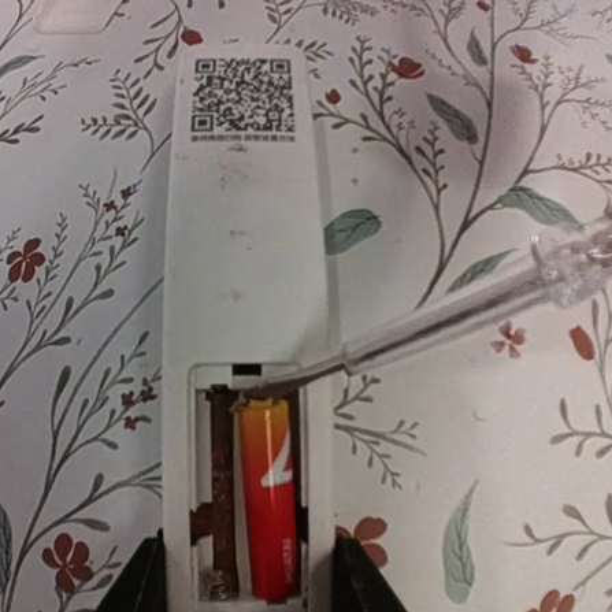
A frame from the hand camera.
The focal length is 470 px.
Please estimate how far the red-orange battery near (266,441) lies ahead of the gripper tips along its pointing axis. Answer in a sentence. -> To be level with the red-orange battery, the gripper must still advance 0.010 m.
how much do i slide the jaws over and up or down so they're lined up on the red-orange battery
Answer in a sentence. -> Centering the claw on the red-orange battery means moving it 0.003 m to the right and 0.027 m up.
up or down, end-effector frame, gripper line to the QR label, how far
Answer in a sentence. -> The up/down offset of the QR label from the tool axis, in the gripper frame, is 0.091 m up.
